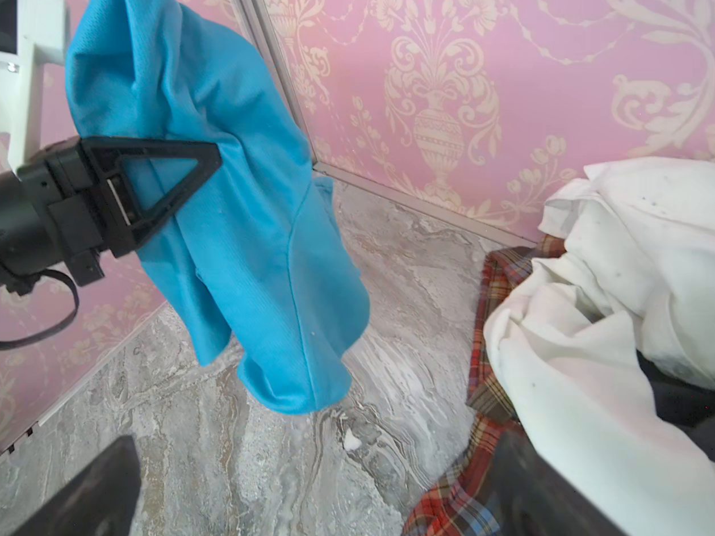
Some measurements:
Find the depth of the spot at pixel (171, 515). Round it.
It's roughly 0.43 m from the lens.

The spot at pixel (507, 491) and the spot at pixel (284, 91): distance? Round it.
approx 0.71 m

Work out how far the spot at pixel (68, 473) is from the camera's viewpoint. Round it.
Estimated at 0.48 m.

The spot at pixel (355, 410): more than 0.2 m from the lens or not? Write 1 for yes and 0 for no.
1

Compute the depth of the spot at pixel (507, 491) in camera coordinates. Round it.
Approximately 0.10 m.

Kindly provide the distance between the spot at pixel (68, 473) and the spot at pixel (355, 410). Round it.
Somewhere around 0.39 m.

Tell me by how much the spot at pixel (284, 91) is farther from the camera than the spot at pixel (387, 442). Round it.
My estimate is 0.25 m.

